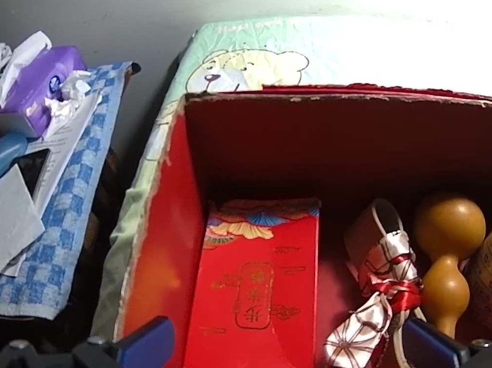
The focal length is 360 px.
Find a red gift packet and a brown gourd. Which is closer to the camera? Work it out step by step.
Red gift packet: pixel (251, 330), depth ≈ 21.6 cm
Brown gourd: pixel (450, 226), depth ≈ 24.6 cm
Depths: 21.6 < 24.6
Closer to the camera: red gift packet
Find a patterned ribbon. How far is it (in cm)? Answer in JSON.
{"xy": [387, 277], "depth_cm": 23.9}
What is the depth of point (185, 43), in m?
0.55
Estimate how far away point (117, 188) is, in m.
0.59
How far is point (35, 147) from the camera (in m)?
0.41
